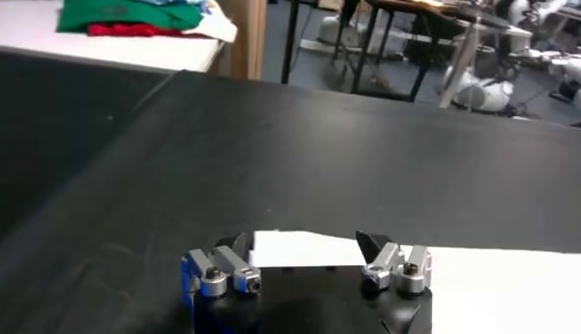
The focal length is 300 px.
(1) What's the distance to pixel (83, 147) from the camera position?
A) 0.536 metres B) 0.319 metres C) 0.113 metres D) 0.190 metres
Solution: B
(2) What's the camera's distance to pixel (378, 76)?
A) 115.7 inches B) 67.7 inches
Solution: A
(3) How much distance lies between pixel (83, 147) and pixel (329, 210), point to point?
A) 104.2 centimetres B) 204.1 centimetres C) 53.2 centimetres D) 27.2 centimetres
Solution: D
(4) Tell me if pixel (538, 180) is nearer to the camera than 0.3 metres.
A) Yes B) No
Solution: B
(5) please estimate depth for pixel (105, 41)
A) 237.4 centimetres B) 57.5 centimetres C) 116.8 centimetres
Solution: B
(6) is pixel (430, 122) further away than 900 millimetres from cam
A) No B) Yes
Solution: A
